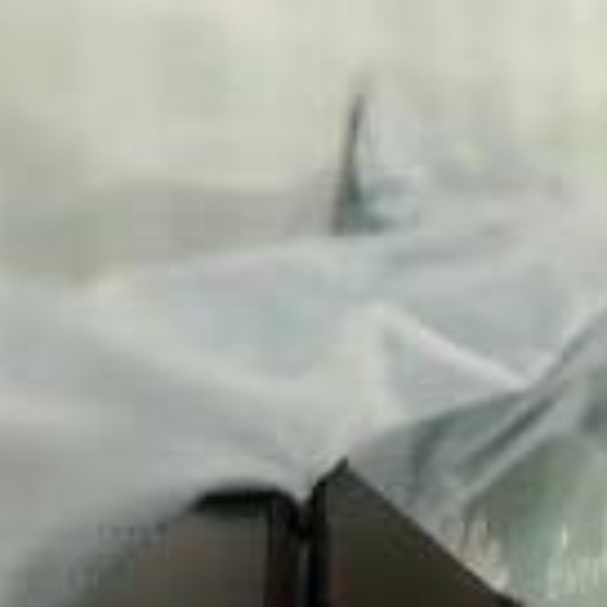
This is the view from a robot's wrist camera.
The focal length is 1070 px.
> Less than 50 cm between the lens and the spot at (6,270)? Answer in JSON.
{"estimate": true}
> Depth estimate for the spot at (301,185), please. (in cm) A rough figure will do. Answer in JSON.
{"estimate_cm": 51}
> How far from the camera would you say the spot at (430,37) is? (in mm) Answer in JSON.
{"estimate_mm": 586}
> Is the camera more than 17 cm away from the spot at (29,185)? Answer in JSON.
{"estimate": true}
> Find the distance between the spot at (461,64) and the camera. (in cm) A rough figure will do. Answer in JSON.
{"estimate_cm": 60}
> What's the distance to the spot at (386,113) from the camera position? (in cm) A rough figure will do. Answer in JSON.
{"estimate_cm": 55}
